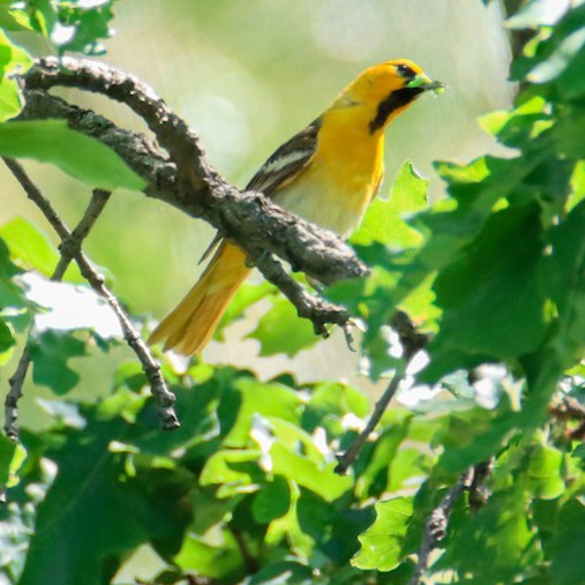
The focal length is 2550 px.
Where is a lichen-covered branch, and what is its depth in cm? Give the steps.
Location: (210, 196)
Edge pixels: (28, 89), (359, 276)
Size in the image = √((359 - 28)² + (276 - 89)²) = 380 px
Real size ≈ 21.1 cm
Distance from the camera = focal length × real size / size in the image = 2550 × 21.1 / 380 = 141.6 cm
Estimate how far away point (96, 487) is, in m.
1.43
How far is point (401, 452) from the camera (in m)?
1.46
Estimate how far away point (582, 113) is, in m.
1.01
